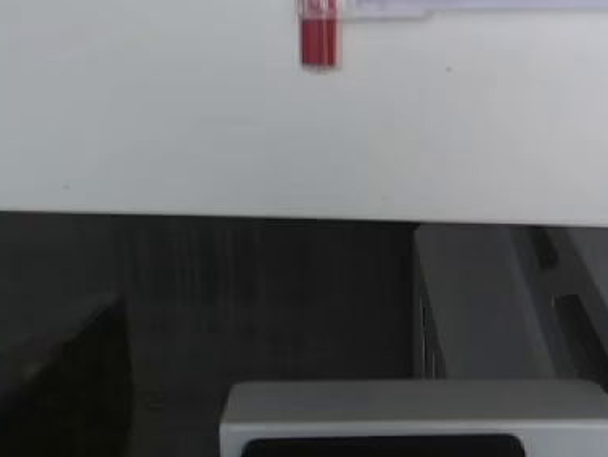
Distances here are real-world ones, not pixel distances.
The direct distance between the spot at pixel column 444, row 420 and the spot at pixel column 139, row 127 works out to 4.9 inches.
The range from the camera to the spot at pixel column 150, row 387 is 43.5 inches.
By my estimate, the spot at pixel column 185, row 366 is 42.7 inches from the camera.
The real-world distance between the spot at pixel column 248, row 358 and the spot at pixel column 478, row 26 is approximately 34.9 inches.
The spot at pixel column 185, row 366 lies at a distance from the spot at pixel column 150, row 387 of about 2.4 inches.
